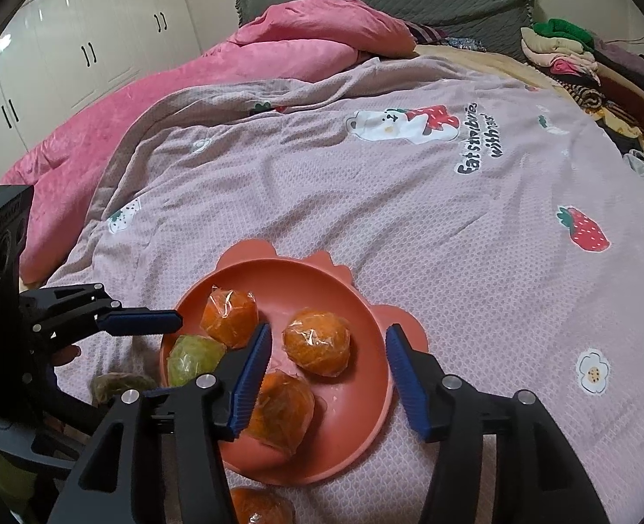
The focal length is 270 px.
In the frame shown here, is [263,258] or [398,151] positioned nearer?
[263,258]

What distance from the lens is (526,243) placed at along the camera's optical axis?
169mm

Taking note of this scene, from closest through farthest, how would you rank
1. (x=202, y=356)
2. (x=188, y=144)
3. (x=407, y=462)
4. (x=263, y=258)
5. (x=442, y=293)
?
(x=407, y=462), (x=202, y=356), (x=442, y=293), (x=263, y=258), (x=188, y=144)

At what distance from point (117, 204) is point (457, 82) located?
0.673m

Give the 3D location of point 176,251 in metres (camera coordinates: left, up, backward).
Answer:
(0.135, 0.010, -0.223)

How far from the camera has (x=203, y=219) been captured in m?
0.239

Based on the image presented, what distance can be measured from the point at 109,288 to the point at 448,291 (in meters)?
0.312

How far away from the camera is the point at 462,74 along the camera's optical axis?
0.467m

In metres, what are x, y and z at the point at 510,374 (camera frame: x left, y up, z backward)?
(-0.109, -0.065, -0.117)

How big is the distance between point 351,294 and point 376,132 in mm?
242

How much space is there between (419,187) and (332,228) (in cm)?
9.2

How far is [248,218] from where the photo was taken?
23.3cm

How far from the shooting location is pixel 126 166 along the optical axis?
290 mm

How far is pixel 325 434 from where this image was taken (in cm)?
12.4

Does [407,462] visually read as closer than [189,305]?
Yes

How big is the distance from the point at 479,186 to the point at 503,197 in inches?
1.05

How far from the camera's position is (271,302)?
179 mm

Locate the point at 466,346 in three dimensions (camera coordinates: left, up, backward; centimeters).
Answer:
(-8.5, -5.0, -13.6)

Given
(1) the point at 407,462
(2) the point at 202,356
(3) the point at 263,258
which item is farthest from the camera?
(3) the point at 263,258

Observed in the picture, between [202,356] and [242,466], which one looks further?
[202,356]

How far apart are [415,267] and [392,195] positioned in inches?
2.92

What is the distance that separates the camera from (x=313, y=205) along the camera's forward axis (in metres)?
0.222

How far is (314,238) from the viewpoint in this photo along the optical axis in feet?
0.659
